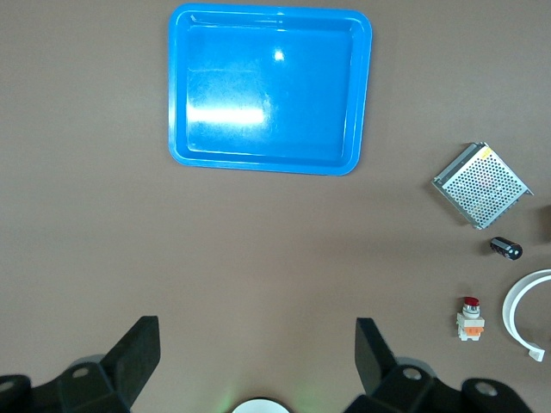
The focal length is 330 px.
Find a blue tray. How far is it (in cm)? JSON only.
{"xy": [269, 81], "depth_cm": 58.0}
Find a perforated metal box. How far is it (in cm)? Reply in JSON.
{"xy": [477, 182], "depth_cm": 55.9}
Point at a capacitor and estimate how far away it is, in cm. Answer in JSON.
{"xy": [502, 245], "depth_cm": 58.5}
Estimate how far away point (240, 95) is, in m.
0.587
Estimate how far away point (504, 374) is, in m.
0.670
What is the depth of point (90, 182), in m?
0.628
